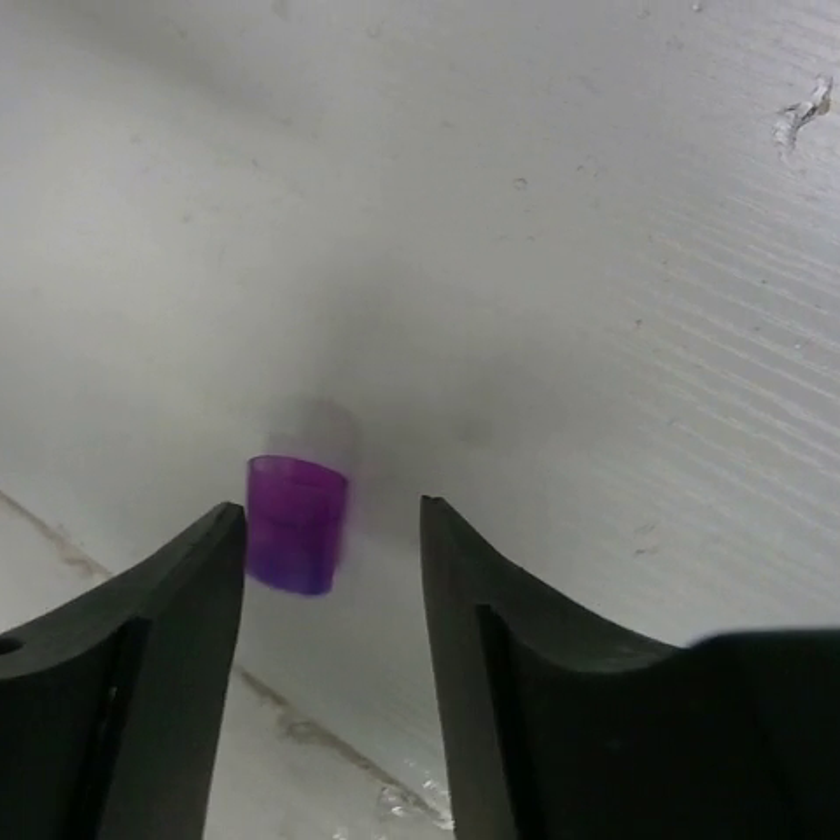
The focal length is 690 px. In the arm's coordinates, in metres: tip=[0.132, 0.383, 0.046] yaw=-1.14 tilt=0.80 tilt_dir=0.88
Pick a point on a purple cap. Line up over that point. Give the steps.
Purple cap: at (296, 497)
Going straight down, the gripper lands at: (380, 485)
Offset right in the image ≈ -0.016 m
Offset up in the image ≈ -0.001 m
Image right, in the arm's axes = (cos(yaw), sin(yaw)) = (cos(-1.14), sin(-1.14)) = (0.418, -0.909)
Image up, in the arm's axes = (-sin(yaw), cos(yaw)) = (0.909, 0.418)
Move = offset right * image right + offset up * image up = -0.016 * (0.418, -0.909) + (-0.001) * (0.909, 0.418) = (-0.008, 0.014) m
New position = tip + move = (0.132, 0.383) + (-0.008, 0.014) = (0.124, 0.397) m
Distance to move = sqrt((-0.008)^2 + 0.014^2) = 0.016 m
Lined up to begin with (within 0.02 m)? 0.016 < 0.02, so yes
